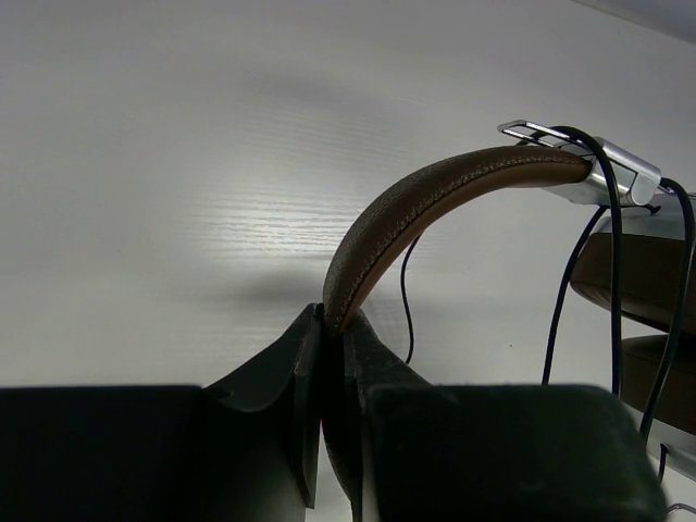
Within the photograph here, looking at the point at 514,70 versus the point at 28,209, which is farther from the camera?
the point at 514,70

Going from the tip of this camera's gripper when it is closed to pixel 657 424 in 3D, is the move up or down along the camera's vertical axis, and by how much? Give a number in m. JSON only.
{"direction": "down", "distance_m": 0.045}

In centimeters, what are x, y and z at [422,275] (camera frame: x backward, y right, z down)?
(-32.6, 5.4, 0.7)

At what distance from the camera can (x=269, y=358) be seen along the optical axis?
9.5 cm

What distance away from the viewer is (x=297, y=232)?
0.291 meters

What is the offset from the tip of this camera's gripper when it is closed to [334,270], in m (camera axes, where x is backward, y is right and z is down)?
(0.017, 0.001, -0.015)

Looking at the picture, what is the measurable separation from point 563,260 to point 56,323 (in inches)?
15.26

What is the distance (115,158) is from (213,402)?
0.259 m

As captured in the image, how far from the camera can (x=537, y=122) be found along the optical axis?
1.273 feet

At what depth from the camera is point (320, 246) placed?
0.973ft

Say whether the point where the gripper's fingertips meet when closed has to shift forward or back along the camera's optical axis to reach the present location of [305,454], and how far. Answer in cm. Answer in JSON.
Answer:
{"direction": "back", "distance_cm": 6.7}

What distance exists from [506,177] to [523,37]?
0.340m

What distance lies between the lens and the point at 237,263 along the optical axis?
0.900 ft

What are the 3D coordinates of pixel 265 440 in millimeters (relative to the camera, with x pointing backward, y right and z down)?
(-50, -10, 21)

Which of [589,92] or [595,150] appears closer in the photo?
[595,150]

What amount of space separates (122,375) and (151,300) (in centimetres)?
4.5

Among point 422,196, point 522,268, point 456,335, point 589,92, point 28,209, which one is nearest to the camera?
point 422,196

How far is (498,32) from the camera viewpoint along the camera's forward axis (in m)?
0.381

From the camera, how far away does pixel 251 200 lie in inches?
11.09

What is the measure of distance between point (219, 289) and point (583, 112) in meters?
0.380

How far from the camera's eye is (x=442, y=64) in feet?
1.157

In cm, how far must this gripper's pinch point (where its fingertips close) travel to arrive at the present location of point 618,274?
10.4

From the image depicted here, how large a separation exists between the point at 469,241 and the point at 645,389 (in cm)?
19.3

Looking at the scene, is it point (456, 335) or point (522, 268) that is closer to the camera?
point (456, 335)

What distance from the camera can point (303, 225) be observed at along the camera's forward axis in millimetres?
294

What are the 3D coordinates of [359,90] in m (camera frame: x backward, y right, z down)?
(-0.320, 0.006, -0.133)

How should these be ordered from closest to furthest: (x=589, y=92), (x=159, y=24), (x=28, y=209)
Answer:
(x=28, y=209) → (x=159, y=24) → (x=589, y=92)
